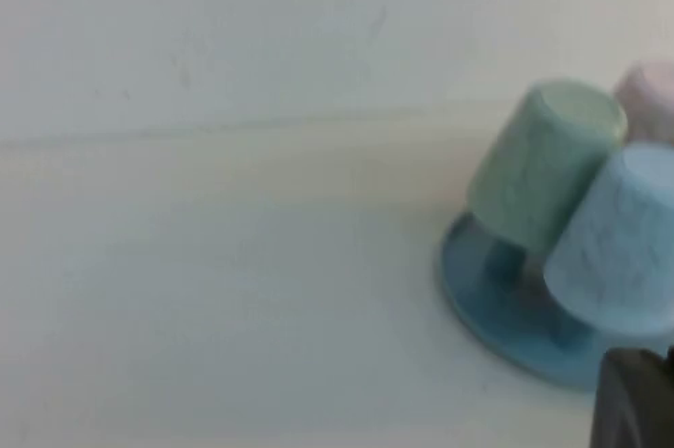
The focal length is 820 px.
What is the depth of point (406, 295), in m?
0.528
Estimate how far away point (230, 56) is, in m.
0.606
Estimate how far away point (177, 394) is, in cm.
43.9
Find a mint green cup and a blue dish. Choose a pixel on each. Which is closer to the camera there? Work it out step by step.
Mint green cup: at (530, 182), depth ≈ 48.1 cm
Blue dish: at (500, 297), depth ≈ 53.0 cm
Comparison: 48.1 < 53.0
Answer: mint green cup
